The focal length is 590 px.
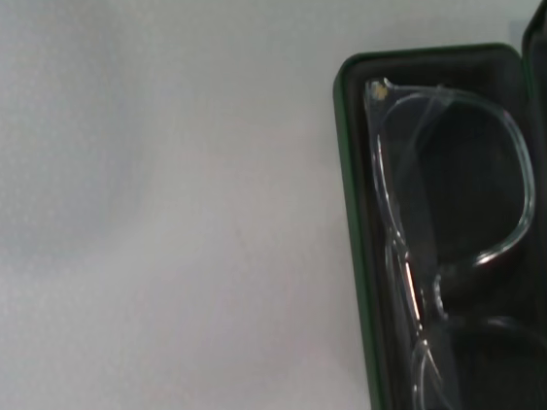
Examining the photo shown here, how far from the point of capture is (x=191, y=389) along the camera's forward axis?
0.663 ft

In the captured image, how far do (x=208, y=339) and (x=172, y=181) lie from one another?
2.25 inches

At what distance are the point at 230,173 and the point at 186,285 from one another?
0.141 ft

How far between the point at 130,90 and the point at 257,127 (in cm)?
4.7

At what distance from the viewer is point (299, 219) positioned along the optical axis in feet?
0.702

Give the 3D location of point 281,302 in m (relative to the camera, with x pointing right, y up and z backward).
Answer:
(0.003, -0.035, -0.209)

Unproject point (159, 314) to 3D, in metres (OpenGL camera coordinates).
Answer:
(-0.039, -0.038, -0.205)

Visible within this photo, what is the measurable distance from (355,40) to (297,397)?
13.3cm

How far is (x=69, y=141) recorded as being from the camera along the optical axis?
0.687 feet

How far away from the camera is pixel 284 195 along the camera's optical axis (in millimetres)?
215

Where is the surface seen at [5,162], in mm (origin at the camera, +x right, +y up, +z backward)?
(-91, 14, -206)

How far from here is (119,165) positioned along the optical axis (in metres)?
0.210

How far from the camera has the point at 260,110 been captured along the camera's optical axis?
21.8cm

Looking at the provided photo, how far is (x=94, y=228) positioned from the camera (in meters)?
0.206

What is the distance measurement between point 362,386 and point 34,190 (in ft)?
0.435

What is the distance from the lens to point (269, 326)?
0.681 ft

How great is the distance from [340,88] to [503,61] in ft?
0.194

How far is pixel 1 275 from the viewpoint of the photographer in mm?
201
